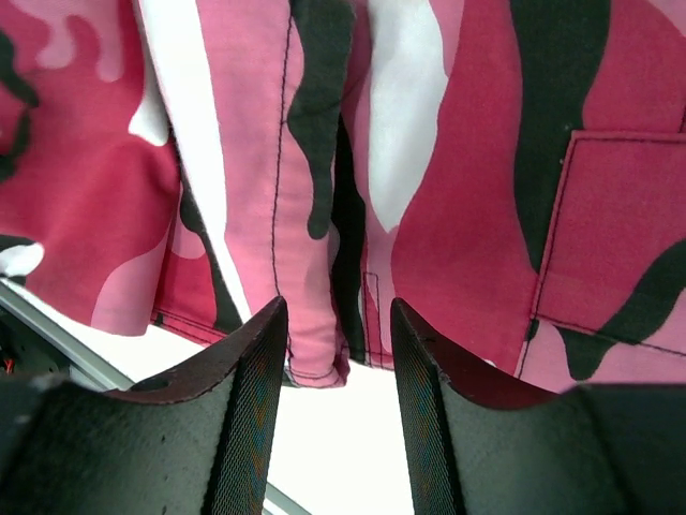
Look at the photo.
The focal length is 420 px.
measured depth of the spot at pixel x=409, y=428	11 centimeters.
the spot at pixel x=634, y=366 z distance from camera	14 centimeters.
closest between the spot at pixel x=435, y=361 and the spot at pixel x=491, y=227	The spot at pixel x=435, y=361.
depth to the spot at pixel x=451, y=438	7 centimeters.
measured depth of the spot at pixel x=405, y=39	15 centimeters.
